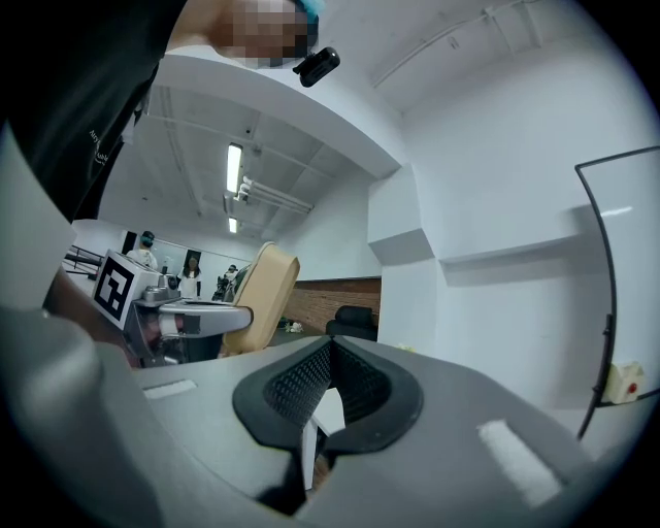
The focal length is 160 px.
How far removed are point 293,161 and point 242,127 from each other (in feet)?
3.014

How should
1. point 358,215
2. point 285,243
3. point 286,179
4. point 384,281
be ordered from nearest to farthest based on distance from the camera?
point 384,281 → point 358,215 → point 286,179 → point 285,243

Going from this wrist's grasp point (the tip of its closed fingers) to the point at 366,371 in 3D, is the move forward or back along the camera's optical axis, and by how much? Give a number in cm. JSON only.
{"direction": "back", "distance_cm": 4.1}

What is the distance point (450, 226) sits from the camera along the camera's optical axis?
2.475 feet

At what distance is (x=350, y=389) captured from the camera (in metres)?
0.076

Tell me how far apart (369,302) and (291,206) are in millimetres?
2230

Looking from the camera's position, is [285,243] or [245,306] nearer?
[245,306]

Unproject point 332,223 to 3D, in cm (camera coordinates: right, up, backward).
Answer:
(-0.9, 47.5, -200.6)

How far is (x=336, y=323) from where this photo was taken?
1324mm

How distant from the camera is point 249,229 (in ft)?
15.674

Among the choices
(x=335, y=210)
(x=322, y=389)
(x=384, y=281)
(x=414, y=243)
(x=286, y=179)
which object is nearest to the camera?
(x=322, y=389)

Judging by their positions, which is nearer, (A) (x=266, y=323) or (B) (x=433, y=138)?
(A) (x=266, y=323)

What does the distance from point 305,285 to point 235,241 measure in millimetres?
4357

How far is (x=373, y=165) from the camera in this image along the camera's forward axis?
984mm

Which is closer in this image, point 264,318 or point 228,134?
point 264,318

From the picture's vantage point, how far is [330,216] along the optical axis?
2.101 meters

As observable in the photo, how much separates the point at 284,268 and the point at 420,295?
85.6 cm

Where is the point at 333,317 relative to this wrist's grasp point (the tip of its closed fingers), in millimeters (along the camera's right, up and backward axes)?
(11, -630, -1681)

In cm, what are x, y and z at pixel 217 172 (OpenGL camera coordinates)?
(-242.1, 181.2, -256.5)

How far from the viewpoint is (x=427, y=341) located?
70.6 cm

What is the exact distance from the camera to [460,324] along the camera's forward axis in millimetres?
721

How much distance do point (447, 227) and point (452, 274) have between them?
0.300 meters

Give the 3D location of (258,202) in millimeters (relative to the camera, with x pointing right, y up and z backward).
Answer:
(-1566, 1191, -2978)

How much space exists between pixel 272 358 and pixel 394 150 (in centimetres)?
127.3

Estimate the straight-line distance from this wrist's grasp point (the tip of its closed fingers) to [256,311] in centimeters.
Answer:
11.3

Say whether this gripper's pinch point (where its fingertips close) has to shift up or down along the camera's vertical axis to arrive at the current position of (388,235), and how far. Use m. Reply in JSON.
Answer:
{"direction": "up", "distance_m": 0.200}

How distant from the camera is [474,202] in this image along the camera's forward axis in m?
0.644
